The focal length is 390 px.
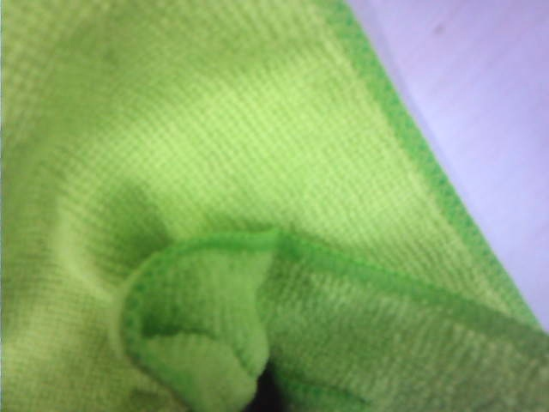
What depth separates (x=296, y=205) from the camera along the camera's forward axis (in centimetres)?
9.2

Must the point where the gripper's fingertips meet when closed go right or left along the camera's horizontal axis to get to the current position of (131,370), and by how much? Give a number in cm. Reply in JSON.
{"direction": "left", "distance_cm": 2.2}

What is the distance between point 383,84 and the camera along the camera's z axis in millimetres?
88

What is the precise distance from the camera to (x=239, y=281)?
0.084m

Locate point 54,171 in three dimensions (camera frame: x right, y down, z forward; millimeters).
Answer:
(-48, -8, 82)

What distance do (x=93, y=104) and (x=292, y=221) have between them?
0.050 meters

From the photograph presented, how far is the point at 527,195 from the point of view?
100 mm

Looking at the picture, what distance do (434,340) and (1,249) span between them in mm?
102

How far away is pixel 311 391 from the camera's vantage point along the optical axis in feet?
0.300

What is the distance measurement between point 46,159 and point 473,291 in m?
0.104

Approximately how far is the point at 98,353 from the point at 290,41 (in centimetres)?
8.0

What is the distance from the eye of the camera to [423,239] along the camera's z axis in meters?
0.097

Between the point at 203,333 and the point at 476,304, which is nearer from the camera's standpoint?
the point at 203,333

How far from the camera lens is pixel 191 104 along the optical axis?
8.4 cm

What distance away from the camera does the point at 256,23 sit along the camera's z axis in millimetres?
81

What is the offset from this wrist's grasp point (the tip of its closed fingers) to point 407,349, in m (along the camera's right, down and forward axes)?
(0.040, -0.003, 0.001)

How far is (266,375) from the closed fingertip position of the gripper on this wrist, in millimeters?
7

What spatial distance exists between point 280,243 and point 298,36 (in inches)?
1.80

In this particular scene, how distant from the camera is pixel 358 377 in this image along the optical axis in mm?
94

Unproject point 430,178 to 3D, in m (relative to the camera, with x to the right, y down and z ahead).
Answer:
(0.036, -0.007, 0.094)

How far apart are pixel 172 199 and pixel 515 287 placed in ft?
0.298

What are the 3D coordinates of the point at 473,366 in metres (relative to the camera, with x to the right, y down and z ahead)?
(0.047, 0.039, 0.096)

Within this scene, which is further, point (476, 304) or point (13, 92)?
point (476, 304)
